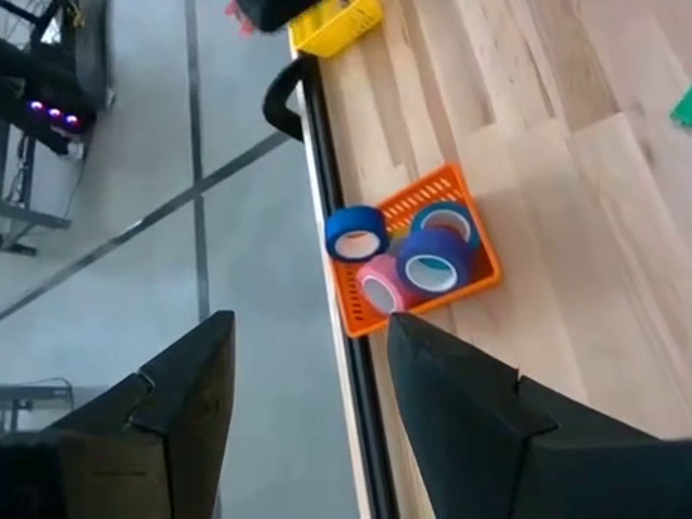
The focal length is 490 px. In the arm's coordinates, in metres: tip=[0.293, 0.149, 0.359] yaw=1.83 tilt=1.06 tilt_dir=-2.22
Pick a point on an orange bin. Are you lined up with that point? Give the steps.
Orange bin: pixel (441, 187)
Going straight down, the gripper lands at: (675, 421)
Offset right in the picture ≈ -0.109 m
Offset up in the picture ≈ 0.206 m
Picture right, in the arm's axes = (cos(yaw), sin(yaw)) = (cos(1.83), sin(1.83)) = (-0.256, 0.967)
Picture up, in the arm's axes = (-sin(yaw), cos(yaw)) = (-0.967, -0.256)
Move = offset right × picture right + offset up × picture up = -0.109 × (-0.256, 0.967) + 0.206 × (-0.967, -0.256) = (-0.171, -0.158) m
Goal = tip + move = (0.293, 0.149) + (-0.171, -0.158) = (0.122, -0.009) m
Length of the move = √((-0.171)² + (-0.158)²) = 0.233 m
Lined up (within 0.02 m)? 0.233 ≥ 0.02, so no
